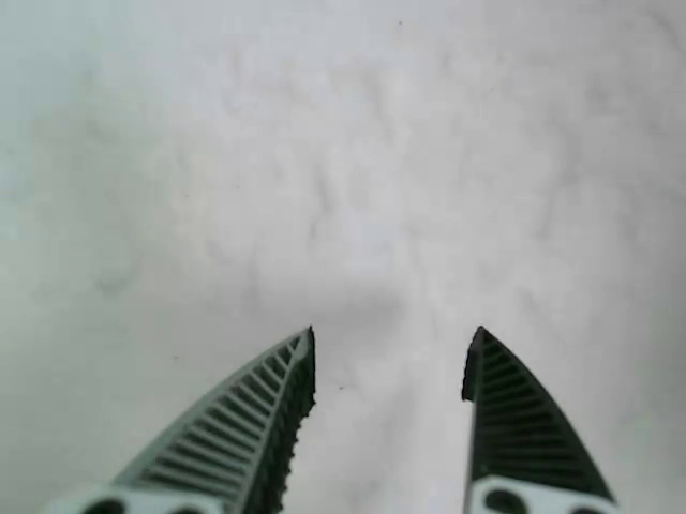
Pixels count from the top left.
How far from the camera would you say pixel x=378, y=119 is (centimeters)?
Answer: 15.2 cm
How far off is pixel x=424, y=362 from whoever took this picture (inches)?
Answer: 5.8 in
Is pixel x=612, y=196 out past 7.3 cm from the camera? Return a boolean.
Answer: true
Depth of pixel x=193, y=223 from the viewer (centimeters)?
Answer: 16.0 cm
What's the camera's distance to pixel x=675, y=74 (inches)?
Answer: 5.5 in
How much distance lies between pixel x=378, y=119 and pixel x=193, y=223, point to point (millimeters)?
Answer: 69 mm
